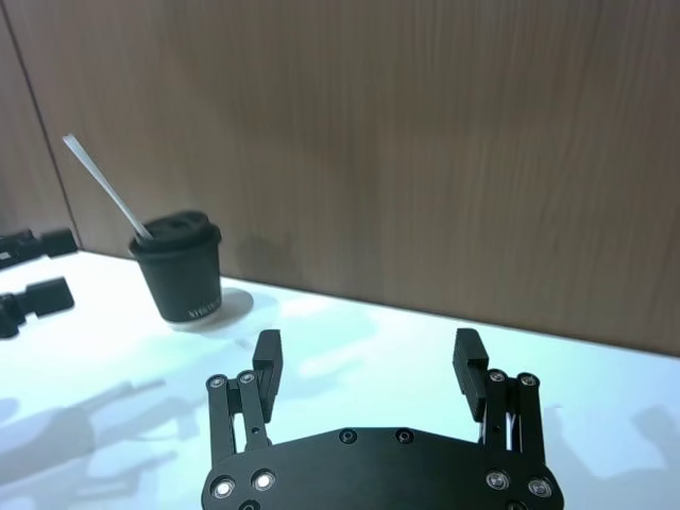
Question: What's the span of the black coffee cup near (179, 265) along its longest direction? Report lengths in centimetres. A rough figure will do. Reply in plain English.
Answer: Around 11cm long.

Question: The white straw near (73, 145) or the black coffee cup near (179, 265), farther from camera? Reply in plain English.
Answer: The black coffee cup is further.

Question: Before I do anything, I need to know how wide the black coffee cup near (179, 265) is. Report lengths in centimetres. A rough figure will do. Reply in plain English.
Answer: It measures about 7cm.

